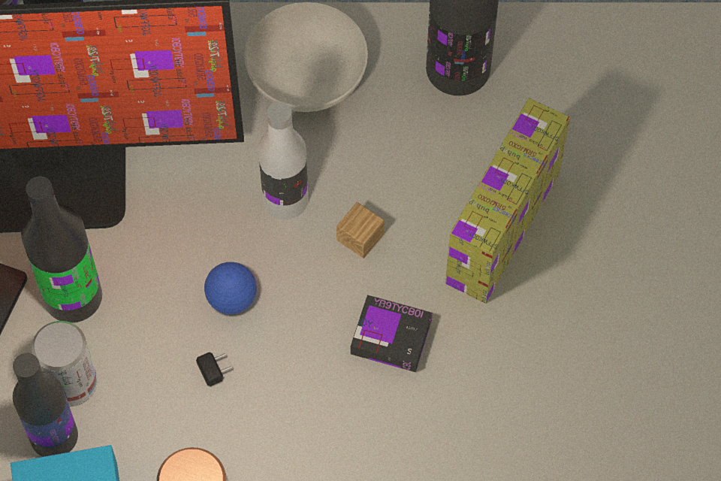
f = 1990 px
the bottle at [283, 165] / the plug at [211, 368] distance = 0.27 m
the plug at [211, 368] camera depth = 2.49 m
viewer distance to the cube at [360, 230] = 2.55 m
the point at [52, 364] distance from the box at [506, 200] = 0.59 m
